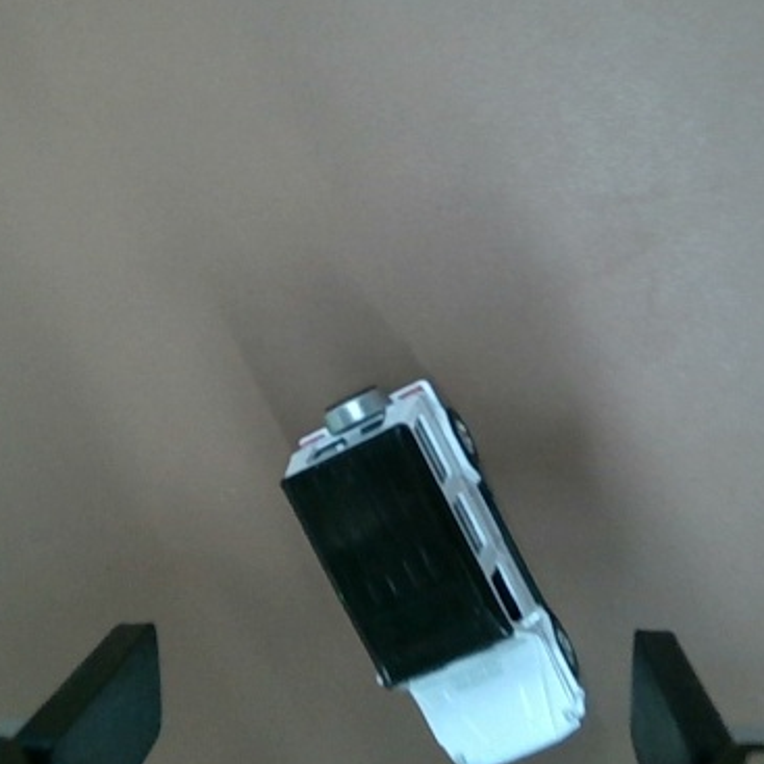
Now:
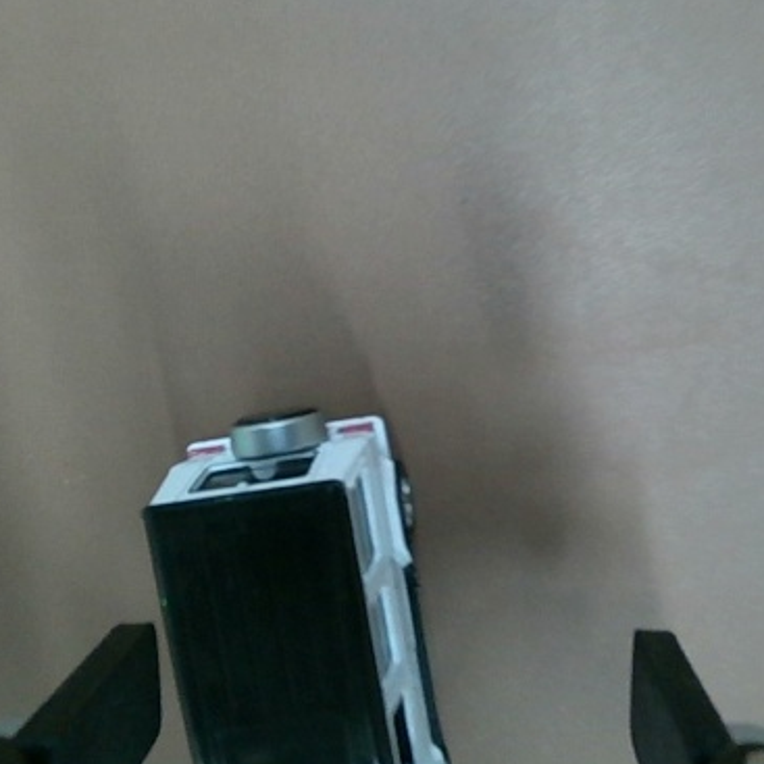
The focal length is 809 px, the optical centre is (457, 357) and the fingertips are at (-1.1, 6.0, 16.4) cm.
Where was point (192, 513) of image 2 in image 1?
[313, 475]
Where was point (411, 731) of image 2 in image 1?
[511, 590]
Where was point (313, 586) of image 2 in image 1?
[404, 492]
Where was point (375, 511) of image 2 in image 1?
[439, 442]
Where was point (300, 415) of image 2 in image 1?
[367, 391]
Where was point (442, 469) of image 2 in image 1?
[484, 405]
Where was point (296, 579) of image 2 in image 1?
[392, 491]
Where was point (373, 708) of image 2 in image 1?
[474, 574]
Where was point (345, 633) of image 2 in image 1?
[438, 525]
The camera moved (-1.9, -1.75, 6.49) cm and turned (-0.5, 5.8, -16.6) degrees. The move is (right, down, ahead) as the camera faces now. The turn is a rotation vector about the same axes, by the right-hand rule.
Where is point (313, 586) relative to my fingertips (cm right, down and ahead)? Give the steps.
In image 1: (404, 492)
Lens distortion: small
With the camera's turn undone = (404, 492) rotated by (0.5, -5.8, 16.6) degrees = (286, 454)
Parallax in y = 454 - 586 = -132 px
Pixels from centre = 454 - 357 = 97 px
Depth = (focal length * move down - pixels from centre * move ahead) / parallax = (809 * (-1.75) - 97 * 6.49) / (-132) = (-1415.75 - 629.53) / (-132) = -2045.28 / (-132) = 15.5 cm
Right of the camera = (x - centre x) * depth / focal length = (313 - 457) * 15.5 / 809 = -2.8 cm
Down from the camera = (y - centre y) * depth / focal length = (586 - 357) * 15.5 / 809 = 4.4 cm
From the fingertips = (right, down, depth) - fingertips = (-2.8, 4.4, 15.5) - (-1.1, 6.0, 16.4) = (-1.7, -1.6, -0.9) cm
If I closed now, would that point be between the fingertips? maybe
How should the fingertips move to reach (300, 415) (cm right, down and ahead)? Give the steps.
In image 1: (367, 391)
Lens distortion: small
With the camera's turn undone = (367, 391) rotated by (0.5, -5.8, 16.6) degrees = (279, 345)
Parallax in y = 345 - 415 = -70 px
Pixels from centre = 345 - 357 = -12 px
Depth = (focal length * move down - pixels from centre * move ahead) / parallax = (809 * (-1.75) - (-12) * 6.49) / (-70) = (-1415.75 - (-77.88)) / (-70) = -1337.87 / (-70) = 19.1 cm
Right of the camera = (x - centre x) * depth / focal length = (300 - 457) * 19.1 / 809 = -3.7 cm
Down from the camera = (y - centre y) * depth / focal length = (415 - 357) * 19.1 / 809 = 1.4 cm
From the fingertips = (right, down, depth) - fingertips = (-3.7, 1.4, 19.1) - (-1.1, 6.0, 16.4) = (-2.6, -4.6, 2.7) cm
If I closed now, would that point be between the fingertips? no
